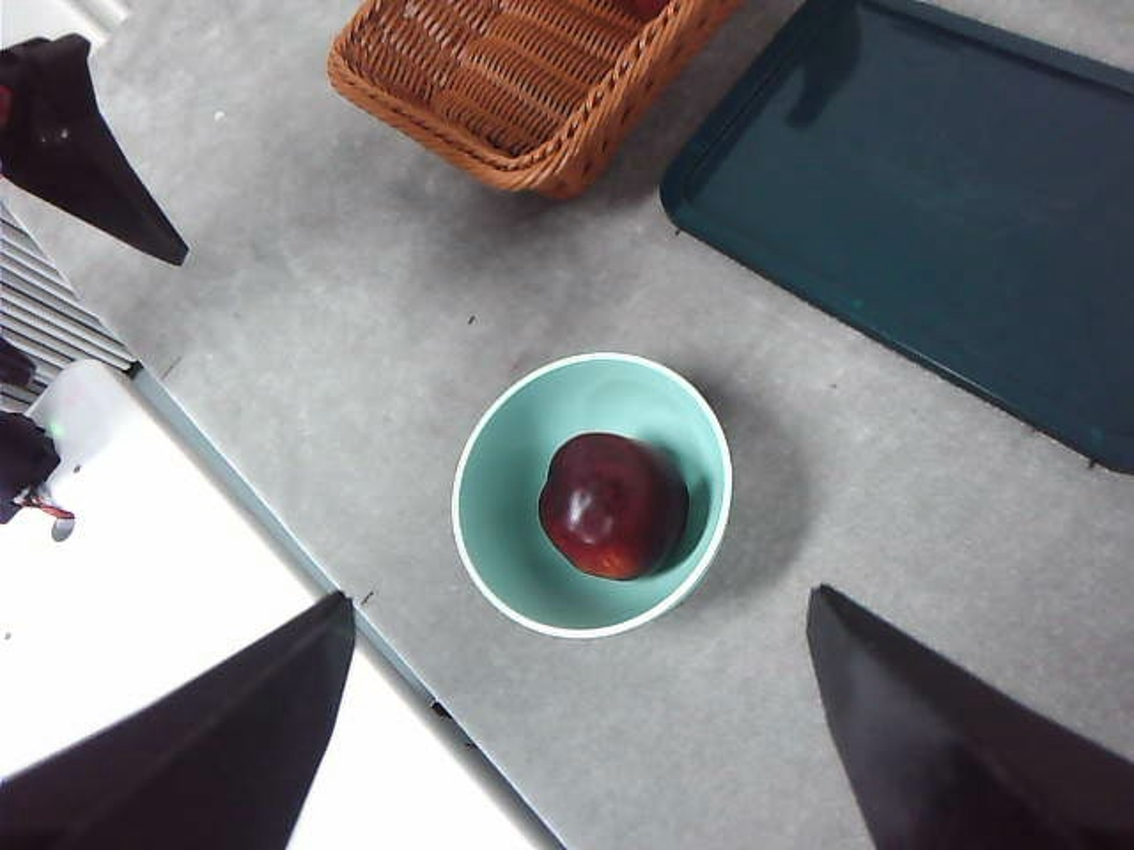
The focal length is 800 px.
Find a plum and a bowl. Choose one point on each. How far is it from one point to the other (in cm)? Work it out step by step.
Plum: pixel (612, 505), depth ≈ 31.5 cm
Bowl: pixel (505, 461), depth ≈ 35.8 cm
Gap across the image ≈ 4.9 cm
Depth gap = 35.8 - 31.5 = 4.3 cm
Distance = √(gap across the image² + depth gap²) = √(4.9² + 4.3²) = 6.5 cm
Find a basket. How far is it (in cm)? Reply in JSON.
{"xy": [516, 80], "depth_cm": 47.8}
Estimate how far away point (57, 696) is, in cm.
45.1
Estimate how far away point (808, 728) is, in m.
0.316
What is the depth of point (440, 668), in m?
0.378
